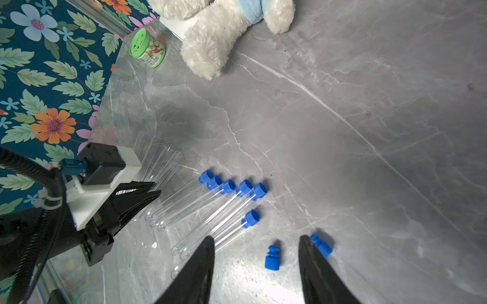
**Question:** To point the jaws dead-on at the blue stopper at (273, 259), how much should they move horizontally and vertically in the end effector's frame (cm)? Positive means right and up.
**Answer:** [+2.1, -8.8]

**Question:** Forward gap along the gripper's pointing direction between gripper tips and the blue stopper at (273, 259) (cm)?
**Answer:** 4.8

